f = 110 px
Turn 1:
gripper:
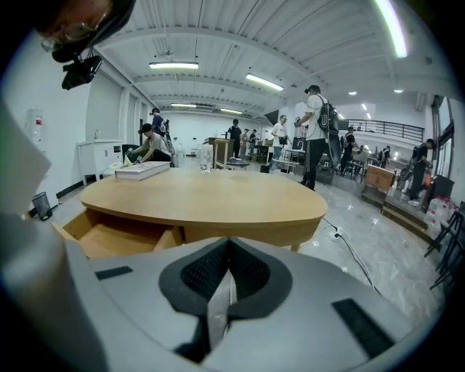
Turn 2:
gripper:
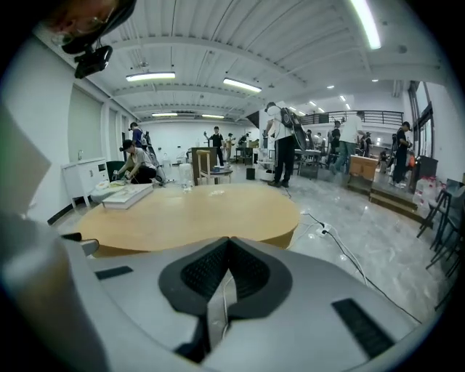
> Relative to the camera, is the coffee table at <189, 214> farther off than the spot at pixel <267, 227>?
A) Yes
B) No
A) Yes
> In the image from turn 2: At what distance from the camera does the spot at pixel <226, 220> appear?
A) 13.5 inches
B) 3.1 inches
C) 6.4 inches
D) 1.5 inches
A) 13.5 inches
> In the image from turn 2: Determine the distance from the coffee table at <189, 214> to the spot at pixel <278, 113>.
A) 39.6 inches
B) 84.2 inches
B) 84.2 inches
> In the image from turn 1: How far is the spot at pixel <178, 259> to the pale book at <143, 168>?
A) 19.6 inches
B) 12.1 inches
A) 19.6 inches
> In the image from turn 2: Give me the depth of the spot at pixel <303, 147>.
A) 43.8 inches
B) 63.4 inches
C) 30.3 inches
B) 63.4 inches
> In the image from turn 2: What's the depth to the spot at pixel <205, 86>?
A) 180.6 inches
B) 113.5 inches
B) 113.5 inches
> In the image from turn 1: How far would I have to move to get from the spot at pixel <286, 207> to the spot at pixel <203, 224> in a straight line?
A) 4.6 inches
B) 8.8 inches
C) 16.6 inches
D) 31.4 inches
B) 8.8 inches
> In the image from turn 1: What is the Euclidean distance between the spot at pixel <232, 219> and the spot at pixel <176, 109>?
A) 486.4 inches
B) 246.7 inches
B) 246.7 inches
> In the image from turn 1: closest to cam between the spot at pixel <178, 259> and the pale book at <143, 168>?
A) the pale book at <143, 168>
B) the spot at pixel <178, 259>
B) the spot at pixel <178, 259>
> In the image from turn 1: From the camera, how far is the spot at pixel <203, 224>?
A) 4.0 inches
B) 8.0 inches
B) 8.0 inches
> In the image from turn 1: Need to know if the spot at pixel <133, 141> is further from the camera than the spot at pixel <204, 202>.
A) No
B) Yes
B) Yes
